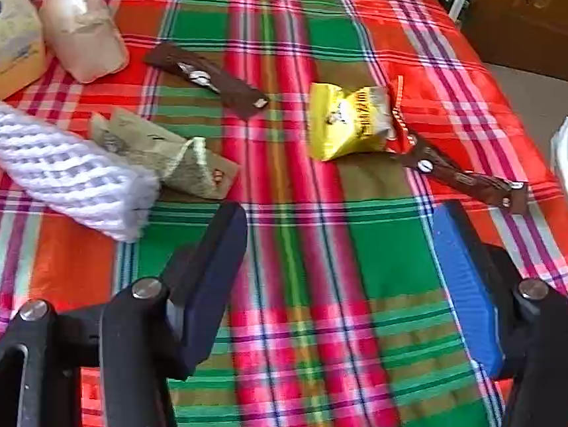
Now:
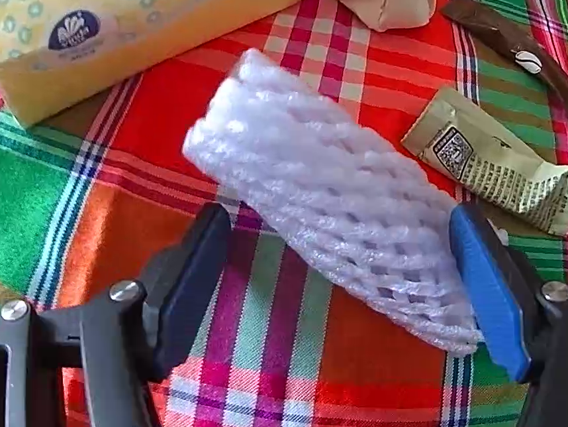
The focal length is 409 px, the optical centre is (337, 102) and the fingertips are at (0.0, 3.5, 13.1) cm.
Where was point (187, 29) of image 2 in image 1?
out of view
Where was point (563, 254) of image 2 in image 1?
[216, 213]
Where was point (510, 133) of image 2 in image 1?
[167, 131]
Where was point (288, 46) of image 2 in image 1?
[31, 104]
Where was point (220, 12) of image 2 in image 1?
out of view
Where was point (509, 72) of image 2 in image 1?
[188, 90]
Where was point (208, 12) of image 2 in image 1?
out of view
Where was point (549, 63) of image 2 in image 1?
[221, 74]
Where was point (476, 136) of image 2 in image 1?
[131, 135]
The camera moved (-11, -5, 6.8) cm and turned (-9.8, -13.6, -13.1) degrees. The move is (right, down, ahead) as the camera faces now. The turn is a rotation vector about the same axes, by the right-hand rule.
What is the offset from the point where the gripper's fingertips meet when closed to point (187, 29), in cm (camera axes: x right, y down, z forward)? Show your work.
Same point in image 1: out of view, so can't triangulate
Estimated depth ≈ 13.7 cm
Right of the camera ≈ -5.3 cm
Down from the camera ≈ -2.6 cm
From the fingertips = (right, down, depth) − fingertips = (-5.3, -2.6, 13.7) − (0.0, 3.5, 13.1) = (-5.3, -6.1, 0.6) cm
Is that point where the fingertips would close? no
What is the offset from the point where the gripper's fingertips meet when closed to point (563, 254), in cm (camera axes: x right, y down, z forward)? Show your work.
Same point in image 1: (216, 213)
Lens distortion: too large to triangulate
Estimated depth ≈ 14.0 cm
Right of the camera ≈ 9.2 cm
Down from the camera ≈ 6.2 cm
From the fingertips = (right, down, depth) − fingertips = (9.2, 6.2, 14.0) − (0.0, 3.5, 13.1) = (9.2, 2.7, 0.9) cm
Is that point where the fingertips would close? no
